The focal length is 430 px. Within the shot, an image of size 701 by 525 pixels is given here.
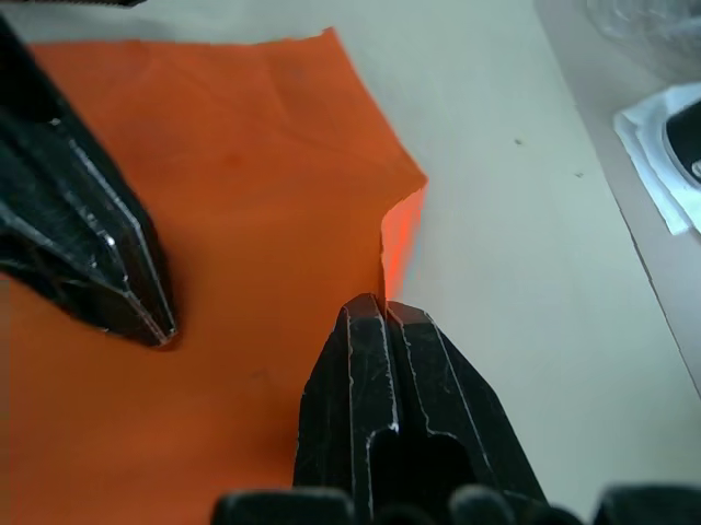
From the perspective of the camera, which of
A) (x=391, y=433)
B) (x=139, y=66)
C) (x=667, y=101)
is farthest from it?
(x=667, y=101)

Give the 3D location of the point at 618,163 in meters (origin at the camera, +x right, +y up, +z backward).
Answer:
(0.131, 0.047, -0.207)

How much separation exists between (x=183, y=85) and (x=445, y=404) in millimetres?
121

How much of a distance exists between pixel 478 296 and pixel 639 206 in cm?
12.1

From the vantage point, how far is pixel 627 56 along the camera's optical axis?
24.2 cm

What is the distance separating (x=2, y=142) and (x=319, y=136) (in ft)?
0.282

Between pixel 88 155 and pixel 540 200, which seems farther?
pixel 540 200

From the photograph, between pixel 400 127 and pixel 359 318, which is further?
pixel 400 127

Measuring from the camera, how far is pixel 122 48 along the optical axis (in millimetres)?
127

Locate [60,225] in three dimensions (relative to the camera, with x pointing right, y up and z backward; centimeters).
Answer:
(-5.5, 0.6, -7.9)

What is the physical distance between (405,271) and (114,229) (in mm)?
78

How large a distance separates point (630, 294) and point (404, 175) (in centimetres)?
12.1

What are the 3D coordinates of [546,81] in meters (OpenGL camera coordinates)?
(0.097, 0.088, -0.209)

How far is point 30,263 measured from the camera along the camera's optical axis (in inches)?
3.14

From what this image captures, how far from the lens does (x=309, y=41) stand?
0.156 meters

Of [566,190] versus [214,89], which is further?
[566,190]

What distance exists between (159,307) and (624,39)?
0.282 meters

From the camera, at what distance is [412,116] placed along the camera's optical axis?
15.8cm

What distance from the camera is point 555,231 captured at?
0.578 feet

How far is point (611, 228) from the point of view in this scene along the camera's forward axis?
7.66 inches

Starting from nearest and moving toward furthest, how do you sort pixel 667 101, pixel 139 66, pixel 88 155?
pixel 88 155, pixel 139 66, pixel 667 101

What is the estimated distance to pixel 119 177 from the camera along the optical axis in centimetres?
9.4

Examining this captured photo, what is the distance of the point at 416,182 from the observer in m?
0.146
